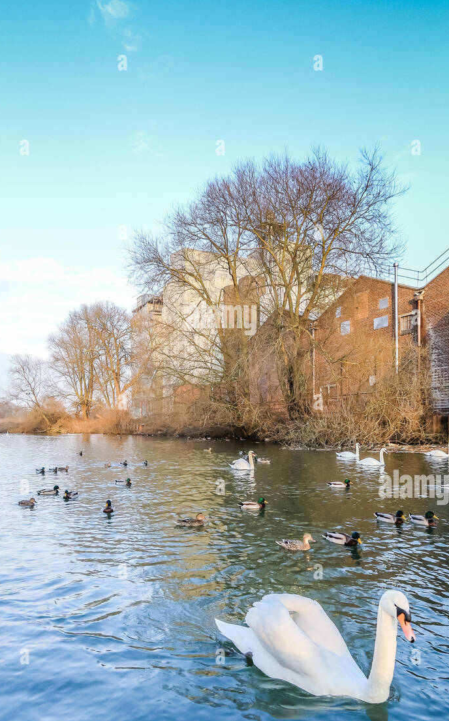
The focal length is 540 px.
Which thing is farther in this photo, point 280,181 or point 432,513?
point 280,181

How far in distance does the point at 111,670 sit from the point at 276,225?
25.8 m

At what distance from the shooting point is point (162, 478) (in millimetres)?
17455

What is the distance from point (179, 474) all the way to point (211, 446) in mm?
11482

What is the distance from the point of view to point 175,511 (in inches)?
472

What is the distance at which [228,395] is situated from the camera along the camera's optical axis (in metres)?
31.5

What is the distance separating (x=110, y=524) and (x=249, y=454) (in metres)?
7.48

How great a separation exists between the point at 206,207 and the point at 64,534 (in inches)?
877

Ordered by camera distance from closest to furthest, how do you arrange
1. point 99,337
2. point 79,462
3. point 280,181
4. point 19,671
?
point 19,671 → point 79,462 → point 280,181 → point 99,337

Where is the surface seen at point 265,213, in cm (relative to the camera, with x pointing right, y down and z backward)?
(215, -775, -2817)

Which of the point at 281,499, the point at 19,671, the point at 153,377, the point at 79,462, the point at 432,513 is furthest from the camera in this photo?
the point at 153,377

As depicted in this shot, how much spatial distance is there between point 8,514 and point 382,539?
26.7 ft

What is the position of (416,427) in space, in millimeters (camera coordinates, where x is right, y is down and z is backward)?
(8978, 3107, -25337)

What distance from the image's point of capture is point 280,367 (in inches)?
1157

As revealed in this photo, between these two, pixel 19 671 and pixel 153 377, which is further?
pixel 153 377

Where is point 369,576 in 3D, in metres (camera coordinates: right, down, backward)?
(1.99, 2.96, -7.45)

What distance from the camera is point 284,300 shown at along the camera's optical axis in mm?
29078

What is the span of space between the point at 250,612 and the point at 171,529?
5512 millimetres

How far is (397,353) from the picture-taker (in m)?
28.7

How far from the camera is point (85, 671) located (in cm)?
491

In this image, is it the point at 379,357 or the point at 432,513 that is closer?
the point at 432,513

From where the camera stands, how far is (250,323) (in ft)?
99.9

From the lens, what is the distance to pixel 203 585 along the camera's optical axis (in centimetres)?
700
